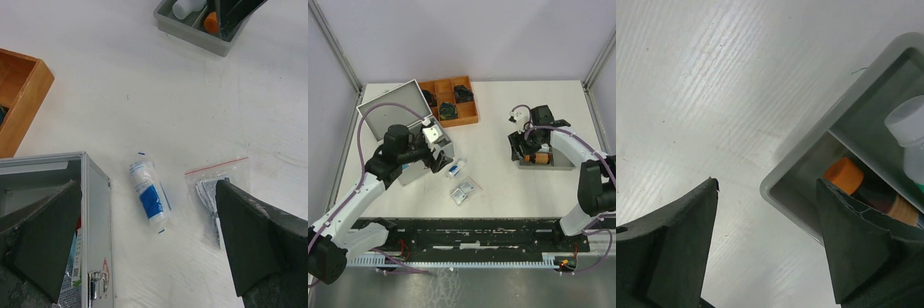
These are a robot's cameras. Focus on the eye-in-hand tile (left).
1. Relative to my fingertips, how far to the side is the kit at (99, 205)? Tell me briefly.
Estimate: 5.5 centimetres left.
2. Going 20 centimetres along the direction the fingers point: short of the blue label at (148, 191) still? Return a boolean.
false
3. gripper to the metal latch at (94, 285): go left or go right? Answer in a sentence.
For the metal latch at (94, 285), it's left.
